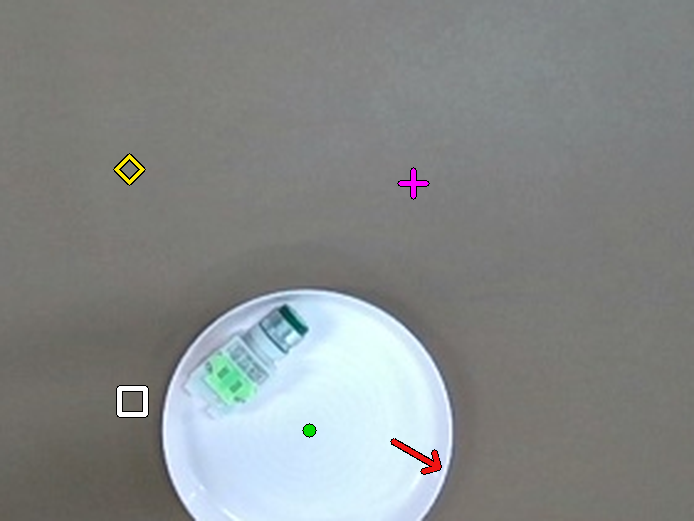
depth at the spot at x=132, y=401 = 620 millimetres
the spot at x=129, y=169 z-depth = 606 millimetres
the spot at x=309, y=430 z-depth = 620 millimetres
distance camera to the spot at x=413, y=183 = 610 millimetres
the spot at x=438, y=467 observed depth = 612 millimetres
